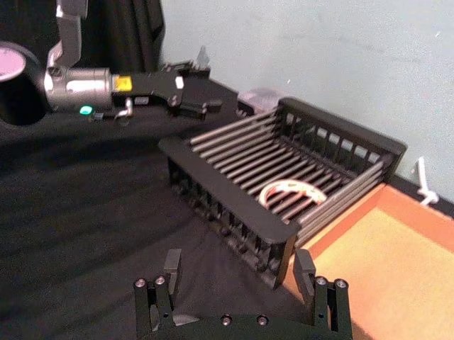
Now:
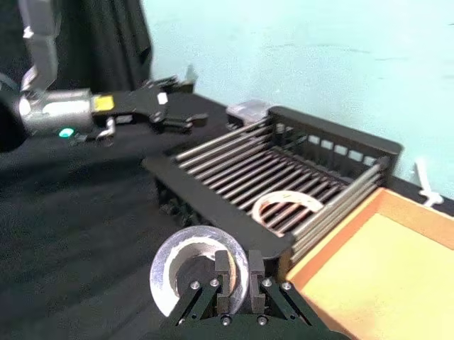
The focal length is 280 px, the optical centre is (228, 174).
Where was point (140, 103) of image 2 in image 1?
[157, 85]
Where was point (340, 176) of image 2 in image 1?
[344, 170]
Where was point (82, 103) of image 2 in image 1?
[103, 83]
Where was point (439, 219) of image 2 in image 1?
[434, 219]
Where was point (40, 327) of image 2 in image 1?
[60, 289]
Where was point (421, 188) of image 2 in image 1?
[419, 187]
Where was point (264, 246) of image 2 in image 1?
[272, 230]
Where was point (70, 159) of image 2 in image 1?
[83, 135]
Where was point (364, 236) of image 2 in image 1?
[362, 228]
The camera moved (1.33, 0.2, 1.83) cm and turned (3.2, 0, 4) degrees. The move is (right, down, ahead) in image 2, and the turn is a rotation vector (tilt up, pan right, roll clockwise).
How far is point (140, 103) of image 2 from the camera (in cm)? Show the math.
Same point in image 1: (157, 85)
Lens distortion: small
Corrected for the turn = (157, 85) rotated by (-3.2, 0, -4) degrees = (153, 107)
Shift in x = 153 - 140 = 13 px
Pixels from centre = 153 - 228 = -75 px
Depth = (focal length * move right - pixels from centre * move ahead) / shift = (280 * 1.33 - (-75) * 1.83) / 13 = (372.4 - (-137.25)) / 13 = 509.65 / 13 = 39.2 cm
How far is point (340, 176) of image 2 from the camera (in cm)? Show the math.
Same point in image 1: (344, 170)
Lens distortion: small
Corrected for the turn = (344, 170) rotated by (-3.2, 0, -4) degrees = (344, 178)
Shift in x = 344 - 340 = 4 px, too small to triangulate
Depth by eye ≈ 42.0 cm
